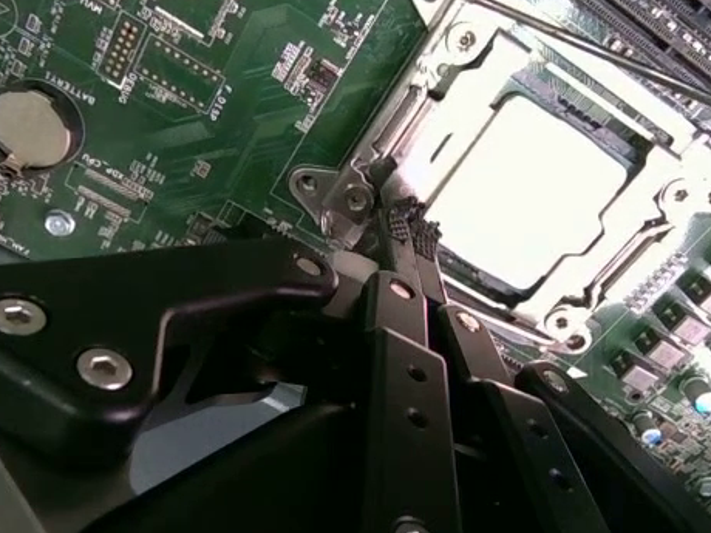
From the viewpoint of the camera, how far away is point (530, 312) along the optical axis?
0.570 feet

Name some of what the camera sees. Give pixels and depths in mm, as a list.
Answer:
- coin battery [27, 125]: 149 mm
- cpu cover [472, 51]: 141 mm
- thin metal lever rod [676, 85]: 147 mm

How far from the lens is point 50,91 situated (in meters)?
0.149

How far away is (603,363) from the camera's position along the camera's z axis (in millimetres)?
190

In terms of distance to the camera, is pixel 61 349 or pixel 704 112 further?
pixel 704 112

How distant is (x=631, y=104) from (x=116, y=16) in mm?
126

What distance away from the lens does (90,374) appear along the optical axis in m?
0.070

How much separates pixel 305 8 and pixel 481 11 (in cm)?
4.0

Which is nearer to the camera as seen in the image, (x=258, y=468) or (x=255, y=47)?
(x=258, y=468)

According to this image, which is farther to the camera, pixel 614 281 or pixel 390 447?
pixel 614 281

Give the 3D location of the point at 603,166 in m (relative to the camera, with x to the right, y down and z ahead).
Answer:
(0.061, -0.025, 0.152)

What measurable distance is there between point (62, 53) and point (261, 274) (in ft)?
0.286

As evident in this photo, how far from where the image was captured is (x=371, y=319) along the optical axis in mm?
109

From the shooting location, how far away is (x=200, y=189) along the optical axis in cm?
16.3

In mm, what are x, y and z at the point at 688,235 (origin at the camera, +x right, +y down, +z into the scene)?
(92, -9, 170)

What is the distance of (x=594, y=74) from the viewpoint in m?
0.147

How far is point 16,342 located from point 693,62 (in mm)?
151

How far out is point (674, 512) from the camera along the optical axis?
0.091m
